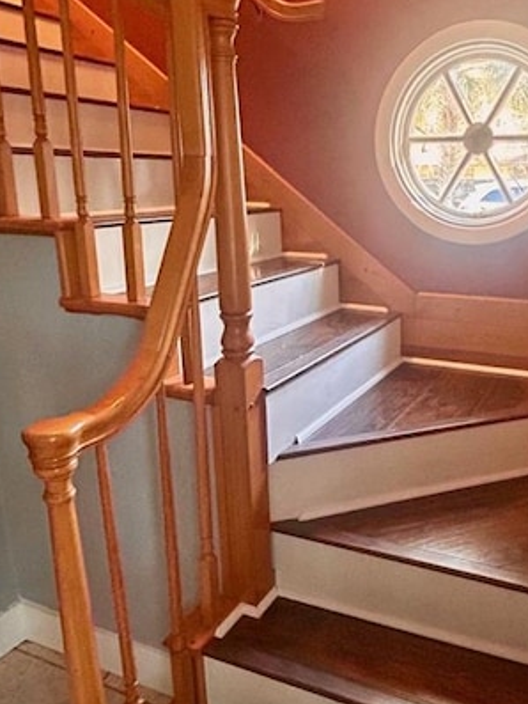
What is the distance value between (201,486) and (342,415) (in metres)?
0.64

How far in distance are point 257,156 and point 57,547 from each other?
6.34 ft

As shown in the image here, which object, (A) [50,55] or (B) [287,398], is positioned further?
(A) [50,55]

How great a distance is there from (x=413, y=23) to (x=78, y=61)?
122 cm

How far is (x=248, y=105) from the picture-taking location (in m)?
2.66

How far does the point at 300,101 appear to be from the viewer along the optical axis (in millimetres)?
2552

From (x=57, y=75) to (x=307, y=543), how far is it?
1.84 m

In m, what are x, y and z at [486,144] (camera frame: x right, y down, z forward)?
(0.85, -0.79, 2.28)

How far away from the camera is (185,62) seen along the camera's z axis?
1.27m

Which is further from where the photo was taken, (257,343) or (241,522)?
(257,343)

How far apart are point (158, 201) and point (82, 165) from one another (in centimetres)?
74

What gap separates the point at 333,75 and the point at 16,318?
1.49 m

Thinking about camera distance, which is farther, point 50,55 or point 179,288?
point 50,55

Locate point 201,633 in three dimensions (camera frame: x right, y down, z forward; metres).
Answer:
(-0.13, 0.66, 1.55)

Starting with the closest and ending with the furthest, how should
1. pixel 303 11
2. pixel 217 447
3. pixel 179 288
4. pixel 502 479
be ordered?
1. pixel 179 288
2. pixel 217 447
3. pixel 502 479
4. pixel 303 11

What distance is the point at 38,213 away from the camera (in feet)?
6.15

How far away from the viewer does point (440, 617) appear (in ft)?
4.92

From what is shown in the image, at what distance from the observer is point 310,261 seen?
2.55m

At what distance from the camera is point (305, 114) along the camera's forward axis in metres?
2.55

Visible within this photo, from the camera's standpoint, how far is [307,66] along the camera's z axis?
249cm

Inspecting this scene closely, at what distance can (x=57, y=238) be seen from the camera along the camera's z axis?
1.65m

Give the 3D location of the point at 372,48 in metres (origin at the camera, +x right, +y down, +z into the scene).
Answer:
(0.43, -1.16, 2.35)

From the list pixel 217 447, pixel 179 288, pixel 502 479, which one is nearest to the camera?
pixel 179 288
